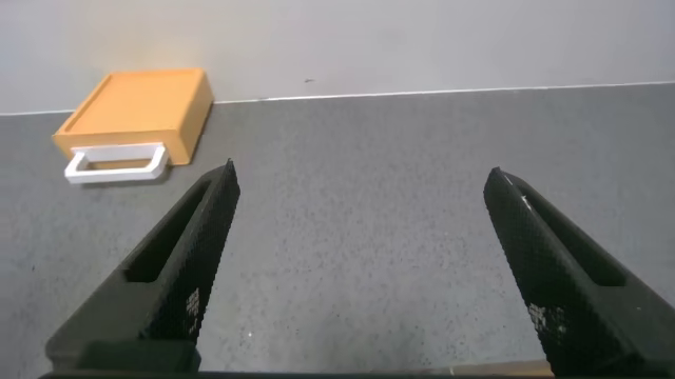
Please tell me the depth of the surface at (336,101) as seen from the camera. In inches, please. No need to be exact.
29in
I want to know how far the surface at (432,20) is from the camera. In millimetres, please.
640mm
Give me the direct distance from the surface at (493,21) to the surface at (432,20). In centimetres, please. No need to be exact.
12cm
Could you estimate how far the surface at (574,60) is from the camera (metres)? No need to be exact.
0.71m
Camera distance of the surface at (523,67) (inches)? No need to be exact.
28in
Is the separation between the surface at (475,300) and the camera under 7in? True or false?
False
